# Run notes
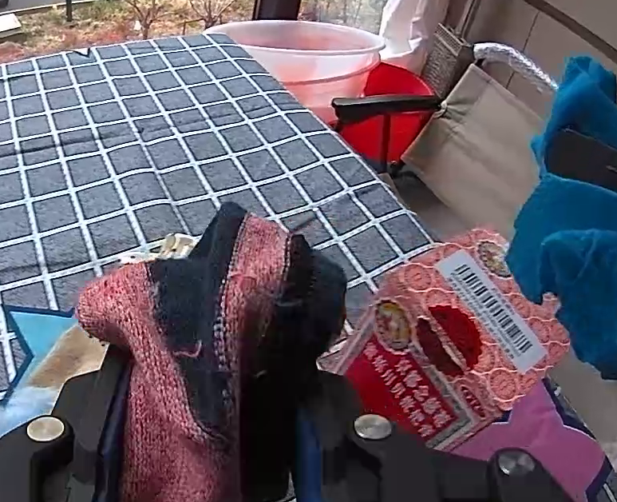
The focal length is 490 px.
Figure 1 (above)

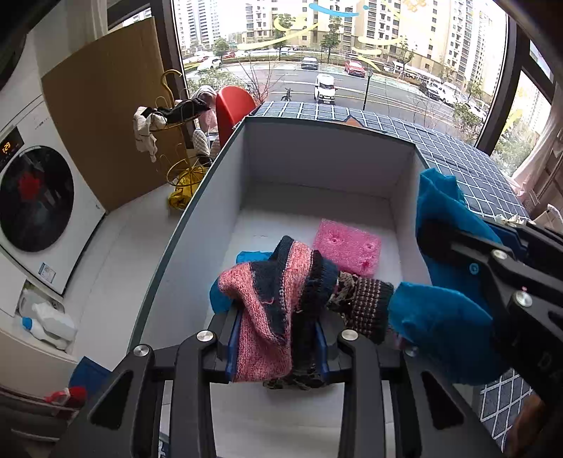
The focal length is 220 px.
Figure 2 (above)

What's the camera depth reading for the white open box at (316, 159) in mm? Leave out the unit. 237
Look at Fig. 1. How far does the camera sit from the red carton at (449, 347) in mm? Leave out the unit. 185
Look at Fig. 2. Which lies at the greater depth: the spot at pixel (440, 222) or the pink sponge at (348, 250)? pink sponge at (348, 250)
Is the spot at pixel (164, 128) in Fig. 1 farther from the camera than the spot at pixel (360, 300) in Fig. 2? Yes
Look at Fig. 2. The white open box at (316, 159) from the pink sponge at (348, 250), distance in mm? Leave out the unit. 112
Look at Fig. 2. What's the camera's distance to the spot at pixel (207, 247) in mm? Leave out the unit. 178
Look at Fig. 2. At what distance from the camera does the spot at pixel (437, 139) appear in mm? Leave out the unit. 412
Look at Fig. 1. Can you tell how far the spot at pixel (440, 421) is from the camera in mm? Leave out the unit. 198
